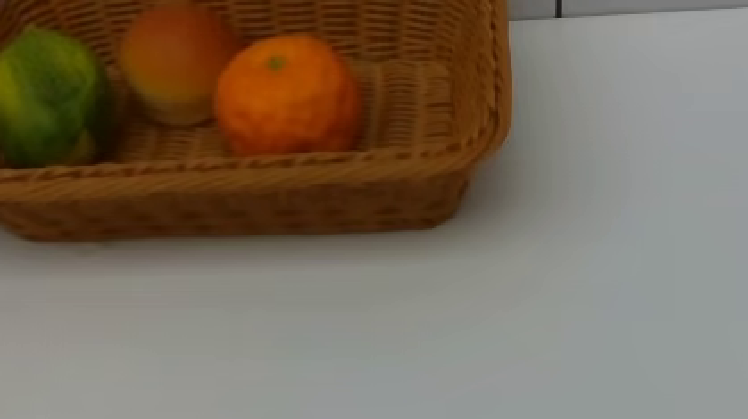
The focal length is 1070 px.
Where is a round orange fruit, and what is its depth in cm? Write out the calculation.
Location: (290, 97)
Endpoints: (216, 94), (359, 94)
Size in pixels = 359 - 216 = 143 px
Physical size ~ 7.2 cm
Distance = focal length * physical size / size in pixels = 1070 * 7.2 / 143 = 53.9 cm
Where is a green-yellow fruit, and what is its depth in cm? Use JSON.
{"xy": [50, 95], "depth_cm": 54.0}
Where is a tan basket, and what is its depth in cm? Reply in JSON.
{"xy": [416, 11], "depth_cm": 62.5}
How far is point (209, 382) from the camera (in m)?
0.493
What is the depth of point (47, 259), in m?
0.560
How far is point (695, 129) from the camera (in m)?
0.593
